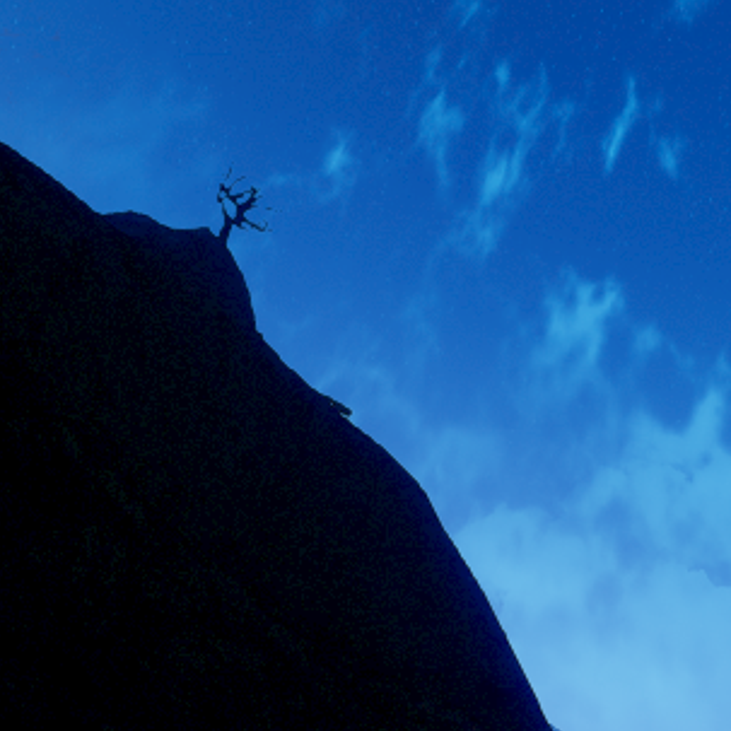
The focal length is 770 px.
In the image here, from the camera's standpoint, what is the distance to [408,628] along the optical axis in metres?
16.9

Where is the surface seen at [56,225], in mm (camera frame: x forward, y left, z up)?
(12792, 4770, 2229)

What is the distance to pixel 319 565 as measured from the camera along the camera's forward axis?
17.0 meters

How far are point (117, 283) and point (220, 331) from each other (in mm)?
3470

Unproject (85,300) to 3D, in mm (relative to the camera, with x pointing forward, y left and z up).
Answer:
(13511, 4548, 1116)

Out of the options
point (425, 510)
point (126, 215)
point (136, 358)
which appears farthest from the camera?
point (126, 215)

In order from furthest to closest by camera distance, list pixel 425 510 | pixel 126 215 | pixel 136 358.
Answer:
pixel 126 215, pixel 425 510, pixel 136 358

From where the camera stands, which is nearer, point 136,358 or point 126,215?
point 136,358

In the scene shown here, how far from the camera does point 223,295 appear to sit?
27463 mm

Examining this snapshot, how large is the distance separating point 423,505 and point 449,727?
687cm

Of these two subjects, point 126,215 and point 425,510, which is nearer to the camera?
point 425,510

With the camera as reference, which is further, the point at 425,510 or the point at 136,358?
the point at 425,510

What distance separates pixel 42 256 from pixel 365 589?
935 cm

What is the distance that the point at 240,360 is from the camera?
17816mm

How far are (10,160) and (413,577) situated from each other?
1175 cm

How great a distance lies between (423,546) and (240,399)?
577 centimetres

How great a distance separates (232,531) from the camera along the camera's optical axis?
51.5 feet

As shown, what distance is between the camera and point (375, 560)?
17.8 meters

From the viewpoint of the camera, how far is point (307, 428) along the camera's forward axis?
64.8ft

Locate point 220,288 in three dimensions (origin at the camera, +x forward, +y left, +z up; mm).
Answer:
(27714, 4928, 2740)

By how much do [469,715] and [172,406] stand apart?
8263 millimetres

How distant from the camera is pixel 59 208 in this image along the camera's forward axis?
1346cm

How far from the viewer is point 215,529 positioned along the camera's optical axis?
591 inches
